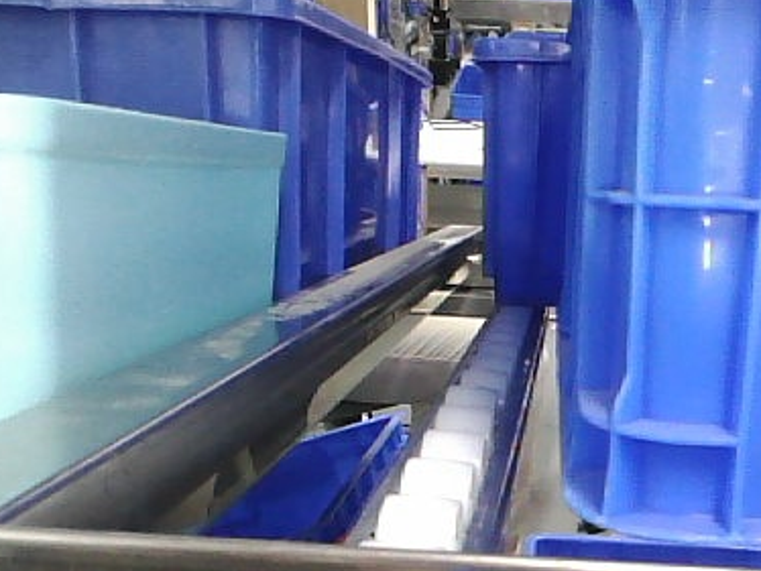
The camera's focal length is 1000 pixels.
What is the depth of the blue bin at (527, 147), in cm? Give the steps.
True size ≈ 17.0 cm
Edge pixels: (521, 35), (537, 303)
Apparent size = sqrt((537 - 521)^2 + (303 - 35)^2) = 268 px
Distance = focal length * true size / apparent size = 1000 * 17.0 / 268 = 63.4 cm
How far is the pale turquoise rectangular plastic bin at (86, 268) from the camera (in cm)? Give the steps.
True size ≈ 8.8 cm
Edge pixels: (86, 106), (86, 378)
Apparent size = 378 - 106 = 272 px
Distance = focal length * true size / apparent size = 1000 * 8.8 / 272 = 32.4 cm
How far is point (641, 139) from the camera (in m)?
0.235
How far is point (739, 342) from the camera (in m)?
0.252
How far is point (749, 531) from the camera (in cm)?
26.1
